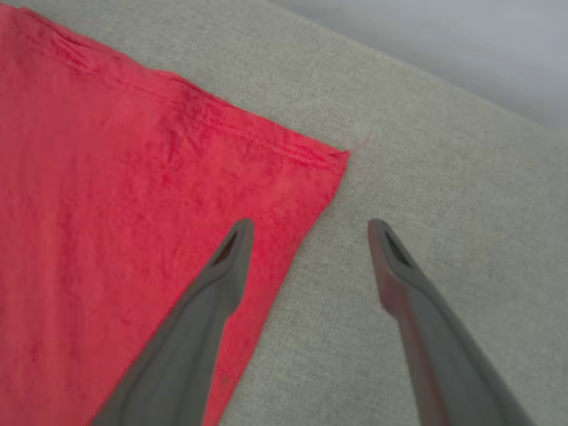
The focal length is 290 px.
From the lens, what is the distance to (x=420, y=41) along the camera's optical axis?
0.349m

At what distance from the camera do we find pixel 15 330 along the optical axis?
0.184 metres

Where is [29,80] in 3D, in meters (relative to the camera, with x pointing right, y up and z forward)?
(-0.176, 0.092, 0.204)

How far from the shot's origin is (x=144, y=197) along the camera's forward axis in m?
0.190

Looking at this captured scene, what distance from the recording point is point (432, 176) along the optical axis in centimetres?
19.7

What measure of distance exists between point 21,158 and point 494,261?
32.7 centimetres

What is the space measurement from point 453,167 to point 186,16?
227 mm

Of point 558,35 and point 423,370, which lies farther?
point 558,35

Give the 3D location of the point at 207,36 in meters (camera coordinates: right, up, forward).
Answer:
(-0.056, 0.130, 0.213)

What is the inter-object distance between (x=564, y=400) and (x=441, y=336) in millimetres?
227

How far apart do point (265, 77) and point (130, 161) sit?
4.28 inches

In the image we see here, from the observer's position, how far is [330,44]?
0.216 m

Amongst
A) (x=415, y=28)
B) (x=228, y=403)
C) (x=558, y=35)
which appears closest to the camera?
(x=228, y=403)

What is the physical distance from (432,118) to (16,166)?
0.288 meters

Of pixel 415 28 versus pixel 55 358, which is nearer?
pixel 55 358

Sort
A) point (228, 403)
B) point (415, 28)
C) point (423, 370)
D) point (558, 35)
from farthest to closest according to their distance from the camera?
1. point (415, 28)
2. point (558, 35)
3. point (228, 403)
4. point (423, 370)

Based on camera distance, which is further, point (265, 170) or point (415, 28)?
point (415, 28)

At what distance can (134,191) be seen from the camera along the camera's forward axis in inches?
7.53

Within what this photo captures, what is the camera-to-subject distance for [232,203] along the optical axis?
190mm

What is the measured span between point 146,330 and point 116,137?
0.412 feet

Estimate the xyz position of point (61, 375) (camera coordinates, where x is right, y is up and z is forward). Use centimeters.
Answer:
(-13.7, -10.0, 18.2)

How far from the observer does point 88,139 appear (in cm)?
19.7

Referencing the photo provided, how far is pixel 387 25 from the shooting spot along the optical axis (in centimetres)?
34.9
